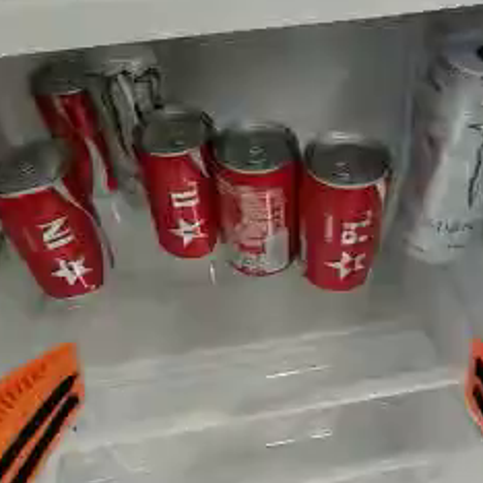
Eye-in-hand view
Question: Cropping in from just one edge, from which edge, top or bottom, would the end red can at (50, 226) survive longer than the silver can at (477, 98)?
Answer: top

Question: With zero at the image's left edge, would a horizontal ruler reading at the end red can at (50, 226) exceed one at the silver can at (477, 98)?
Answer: no

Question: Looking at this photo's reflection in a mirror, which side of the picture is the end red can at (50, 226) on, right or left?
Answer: right

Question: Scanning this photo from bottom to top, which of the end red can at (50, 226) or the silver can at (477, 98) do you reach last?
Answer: the silver can

